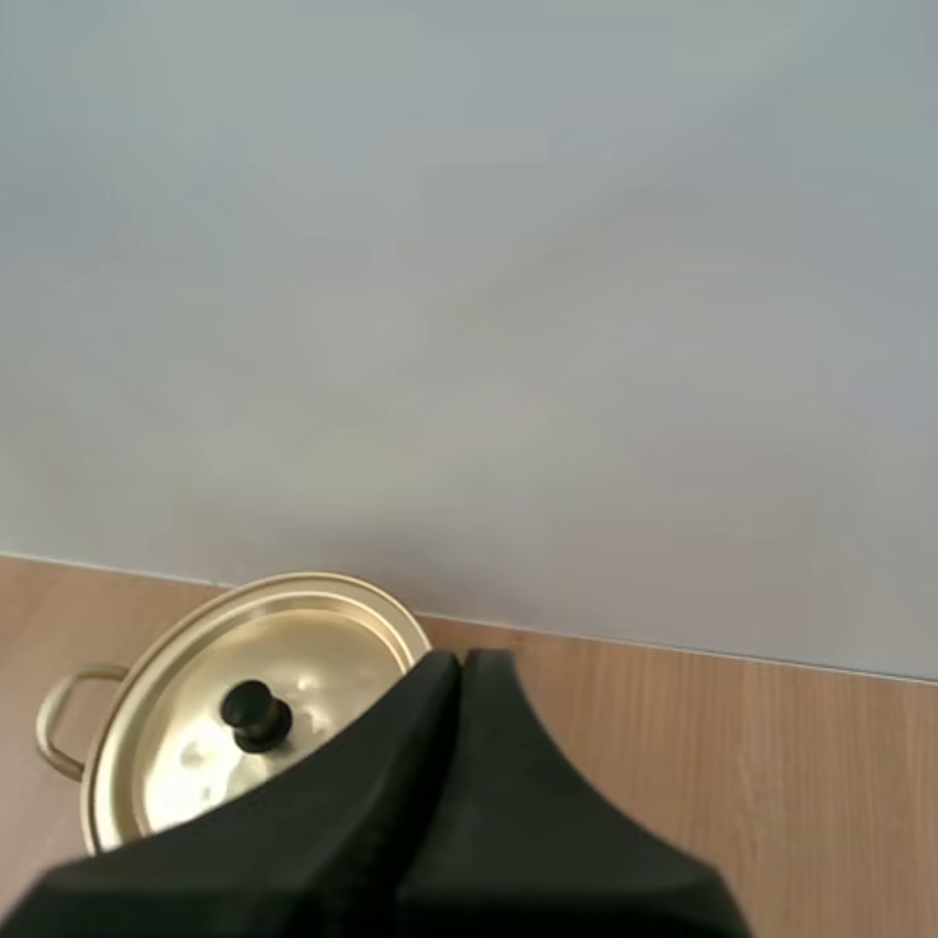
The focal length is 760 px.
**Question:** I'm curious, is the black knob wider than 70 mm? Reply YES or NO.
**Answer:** NO

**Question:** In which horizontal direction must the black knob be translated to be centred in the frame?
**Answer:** right

